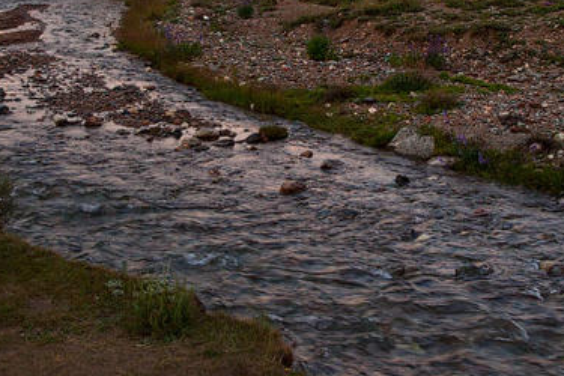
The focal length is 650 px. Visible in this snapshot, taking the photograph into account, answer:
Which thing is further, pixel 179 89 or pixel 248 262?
pixel 179 89

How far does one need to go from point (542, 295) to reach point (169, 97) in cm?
1286

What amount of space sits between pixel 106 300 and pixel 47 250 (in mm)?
1952

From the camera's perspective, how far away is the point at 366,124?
15223 millimetres

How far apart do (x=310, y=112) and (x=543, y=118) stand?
558 cm

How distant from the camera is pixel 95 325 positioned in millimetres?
7302

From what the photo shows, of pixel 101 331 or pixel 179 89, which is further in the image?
pixel 179 89

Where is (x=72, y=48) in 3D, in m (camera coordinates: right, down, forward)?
(-8.49, -5.72, 26.52)

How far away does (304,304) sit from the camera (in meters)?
8.29

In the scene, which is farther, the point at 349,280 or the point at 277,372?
the point at 349,280

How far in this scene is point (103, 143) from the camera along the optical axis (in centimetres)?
1458

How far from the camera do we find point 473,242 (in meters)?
9.83

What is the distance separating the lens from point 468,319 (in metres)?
7.92

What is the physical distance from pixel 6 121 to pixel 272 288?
10.6 meters

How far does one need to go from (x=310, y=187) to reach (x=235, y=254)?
296 centimetres

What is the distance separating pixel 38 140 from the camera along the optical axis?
14867 millimetres

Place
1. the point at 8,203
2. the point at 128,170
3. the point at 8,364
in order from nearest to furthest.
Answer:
1. the point at 8,364
2. the point at 8,203
3. the point at 128,170

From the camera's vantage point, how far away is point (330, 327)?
25.6ft

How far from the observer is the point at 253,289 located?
8.64 metres

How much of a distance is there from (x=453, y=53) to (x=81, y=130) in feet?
36.9

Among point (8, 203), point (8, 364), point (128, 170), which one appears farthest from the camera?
point (128, 170)

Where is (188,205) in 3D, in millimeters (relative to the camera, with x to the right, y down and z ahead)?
(-1564, 247, 11339)

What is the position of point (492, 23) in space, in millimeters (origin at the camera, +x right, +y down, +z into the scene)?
(7068, -5520, 21093)
